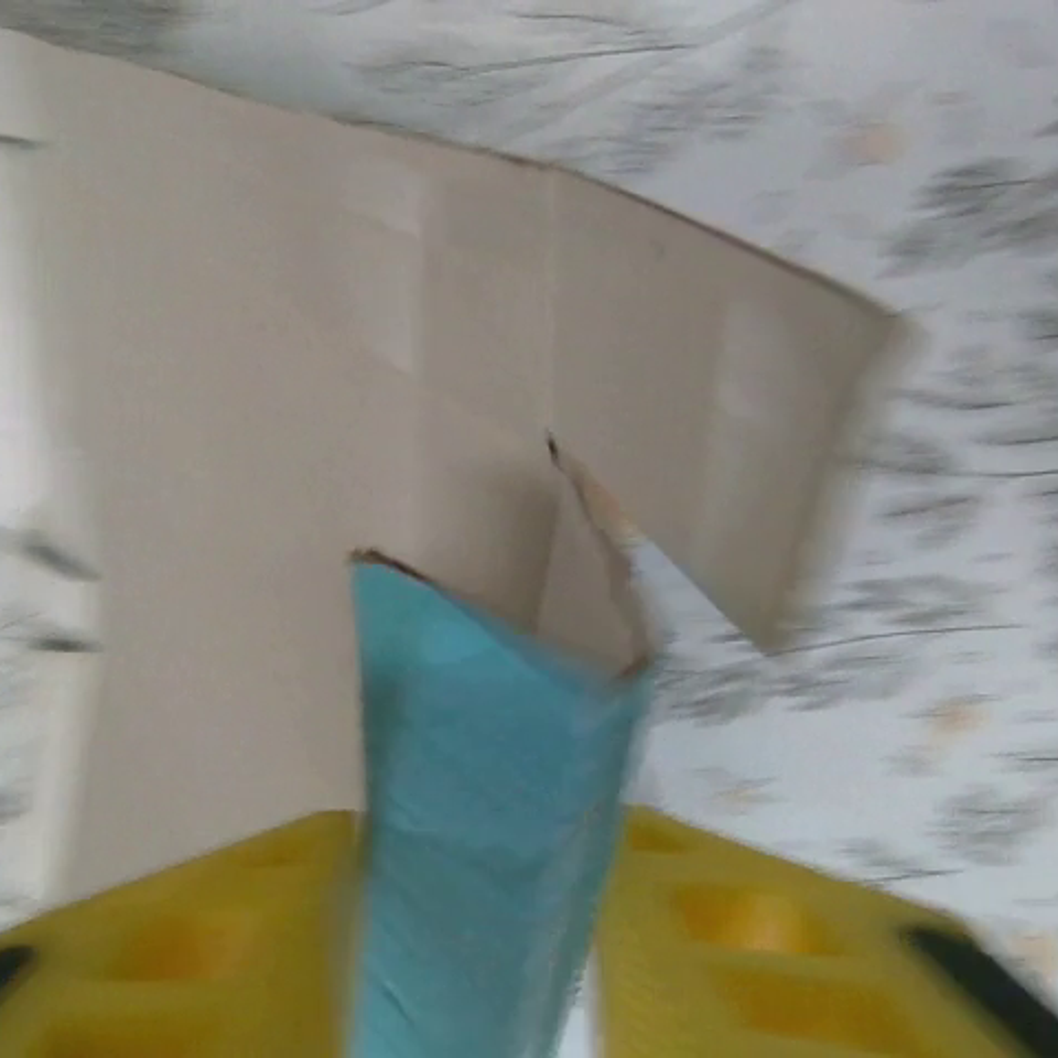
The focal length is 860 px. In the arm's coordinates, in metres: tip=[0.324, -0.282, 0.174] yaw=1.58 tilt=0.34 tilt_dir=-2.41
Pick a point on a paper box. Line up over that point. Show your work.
Paper box: pixel (318, 336)
Spot straight below the gripper: (587, 543)
Error right in the image ≈ -0.077 m
Error up in the image ≈ 0.059 m
Image right, in the arm's axes = (cos(yaw), sin(yaw)) = (cos(1.58), sin(1.58)) = (-0.009, 1.000)
Image up, in the arm's axes = (-sin(yaw), cos(yaw)) = (-1.000, -0.009)
Move = error right * image right + error up * image up = -0.077 * (-0.009, 1.000) + 0.059 * (-1.000, -0.009) = (-0.058, -0.078) m
New position = tip + move = (0.324, -0.282) + (-0.058, -0.078) = (0.266, -0.360) m
Length of the move = sqrt((-0.058)^2 + (-0.078)^2) = 0.097 m
Lined up to begin with (within 0.02 m)? 0.097 >= 0.02, so no
